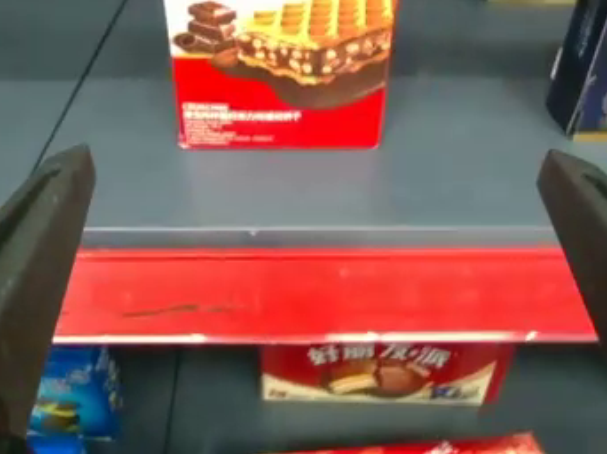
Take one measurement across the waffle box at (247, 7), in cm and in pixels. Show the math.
Physical span ≈ 10.7 cm
Edge pixels: (164, 7), (396, 7)
Span in the image = 396 − 164 = 232 px
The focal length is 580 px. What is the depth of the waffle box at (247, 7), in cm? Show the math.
Distance = focal length × physical span ÷ span in the image = 580 × 10.7 ÷ 232 = 26.8 cm
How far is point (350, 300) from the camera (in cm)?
25.3
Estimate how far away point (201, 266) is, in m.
0.248
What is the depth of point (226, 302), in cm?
25.3
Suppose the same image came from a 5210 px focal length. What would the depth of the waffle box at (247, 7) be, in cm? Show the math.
Distance = focal length × physical span ÷ span in the image = 5210 × 10.7 ÷ 232 = 240.3 cm
